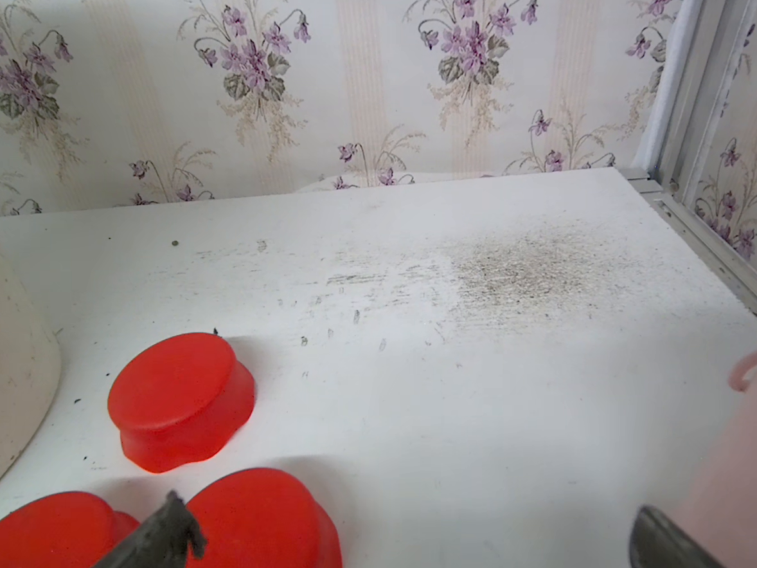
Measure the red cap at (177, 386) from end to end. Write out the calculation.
Real span ≈ 7.0 cm
Opposite edges: (160, 341), (204, 459)
Apparent span = √((204 − 160)² + (459 − 341)²) = 126 px
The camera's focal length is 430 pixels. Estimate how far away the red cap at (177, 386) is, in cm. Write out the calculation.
Distance = focal length × real span / apparent span = 430 × 7.0 / 126 = 23.9 cm
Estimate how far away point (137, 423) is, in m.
0.21
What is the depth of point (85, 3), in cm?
40.4
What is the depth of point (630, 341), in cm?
27.2
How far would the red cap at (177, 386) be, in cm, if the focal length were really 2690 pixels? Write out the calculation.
Distance = focal length × real span / apparent span = 2690 × 7.0 / 126 = 149.4 cm
